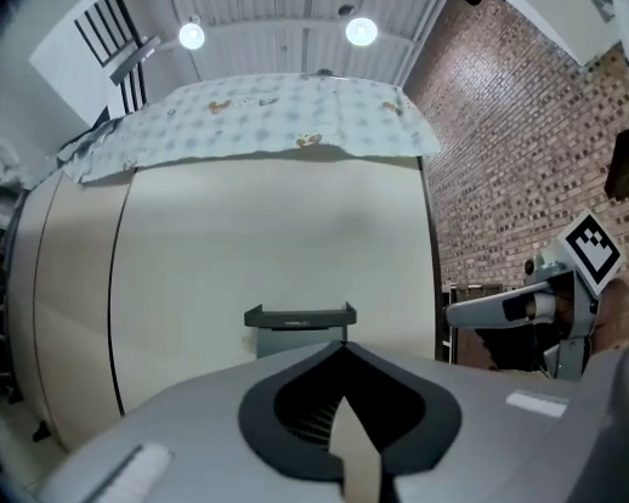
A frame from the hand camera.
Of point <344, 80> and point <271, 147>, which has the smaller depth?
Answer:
Point <271, 147>.
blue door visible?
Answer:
No.
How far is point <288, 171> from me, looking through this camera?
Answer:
Roughly 44.2 centimeters.
